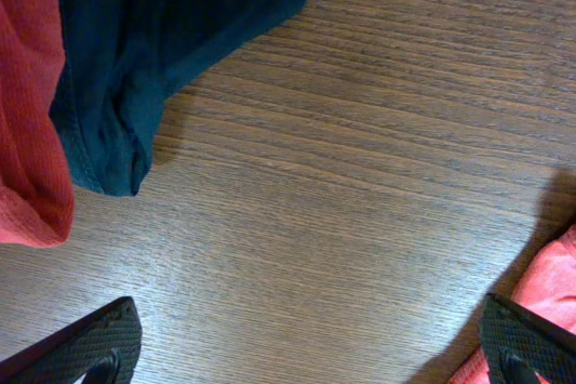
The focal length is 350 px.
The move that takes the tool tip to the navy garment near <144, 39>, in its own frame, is six centimetres left, seven centimetres up and six centimetres forward.
